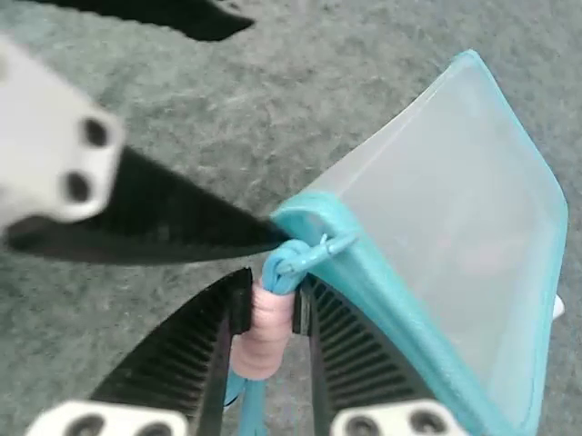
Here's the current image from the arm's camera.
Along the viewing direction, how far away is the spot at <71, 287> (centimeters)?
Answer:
21.3
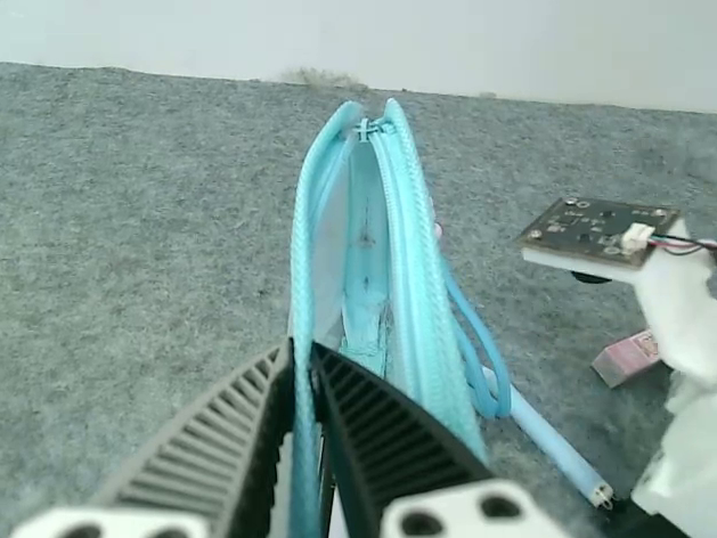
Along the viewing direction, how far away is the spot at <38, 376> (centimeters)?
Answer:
31.6
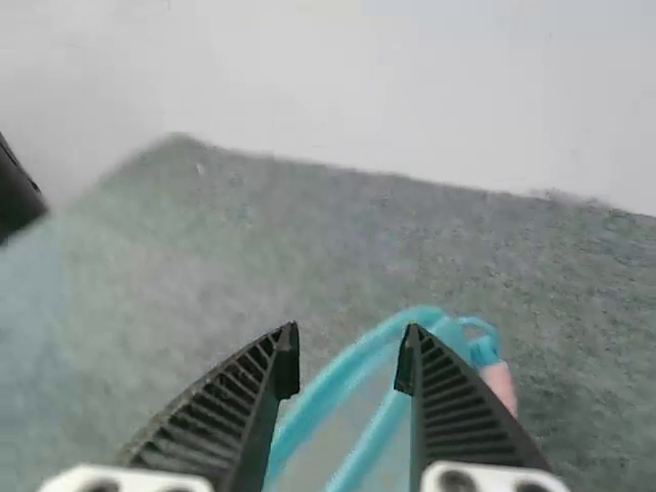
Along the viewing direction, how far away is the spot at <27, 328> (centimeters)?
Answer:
39.6
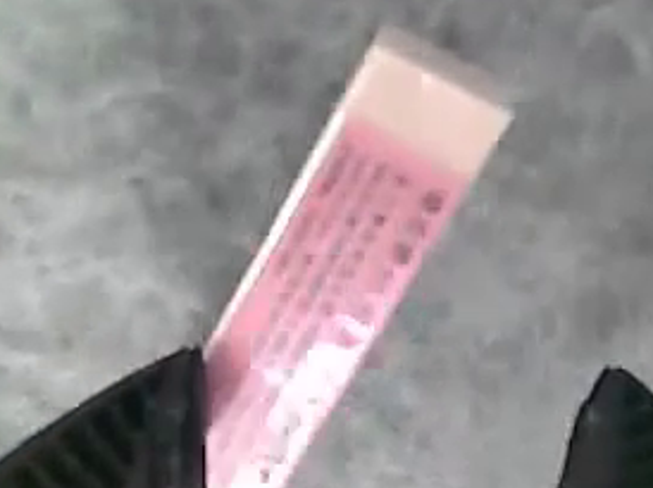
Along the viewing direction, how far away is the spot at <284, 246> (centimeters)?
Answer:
12.7
